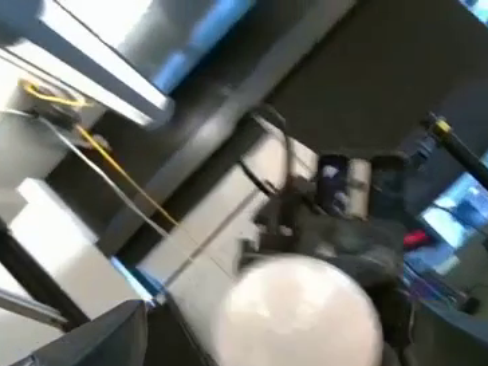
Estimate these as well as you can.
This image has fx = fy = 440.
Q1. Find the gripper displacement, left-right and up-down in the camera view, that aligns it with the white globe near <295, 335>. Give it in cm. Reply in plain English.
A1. Translate 0.7 centimetres right and 2.1 centimetres down.

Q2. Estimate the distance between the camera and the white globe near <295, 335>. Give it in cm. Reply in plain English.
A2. Around 13.8 centimetres.

